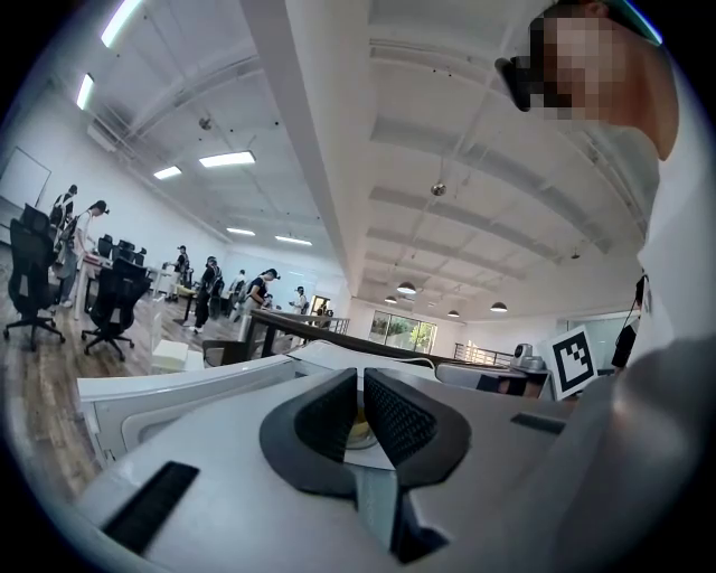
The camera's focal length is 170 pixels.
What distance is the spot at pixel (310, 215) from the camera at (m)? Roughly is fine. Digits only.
4.2
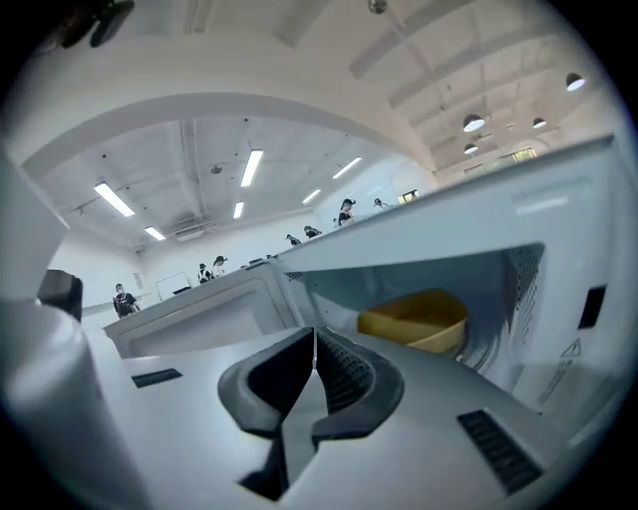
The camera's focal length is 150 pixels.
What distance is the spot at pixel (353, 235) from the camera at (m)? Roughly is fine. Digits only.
0.1
